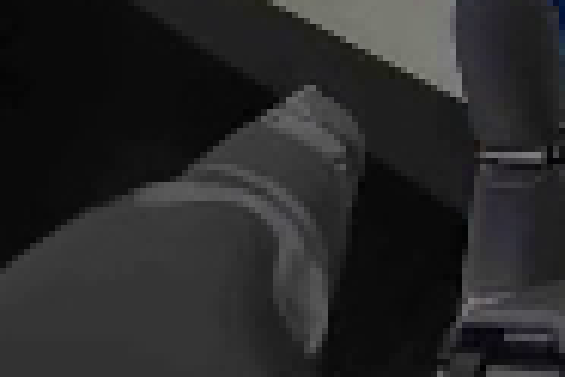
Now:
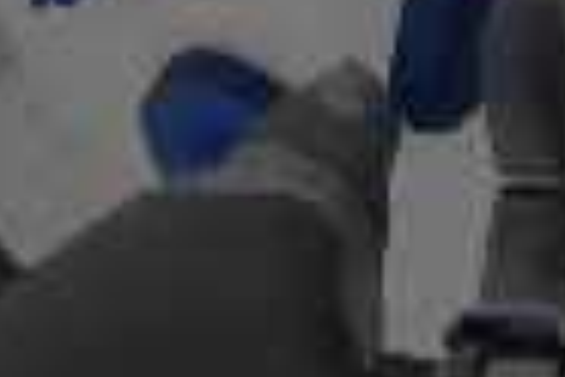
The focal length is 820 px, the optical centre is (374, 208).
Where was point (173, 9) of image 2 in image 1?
out of view
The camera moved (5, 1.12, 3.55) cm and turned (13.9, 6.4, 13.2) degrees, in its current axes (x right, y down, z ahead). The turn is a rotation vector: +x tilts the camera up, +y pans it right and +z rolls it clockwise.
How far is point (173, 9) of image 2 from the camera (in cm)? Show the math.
In image 1: out of view, so can't triangulate
Estimated depth ≈ 19.5 cm
